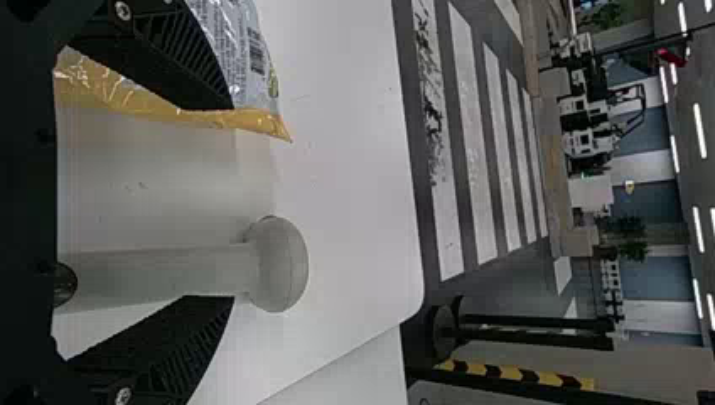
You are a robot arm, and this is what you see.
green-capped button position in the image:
Not in the image
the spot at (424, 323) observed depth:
211 cm
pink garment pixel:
No pink garment visible
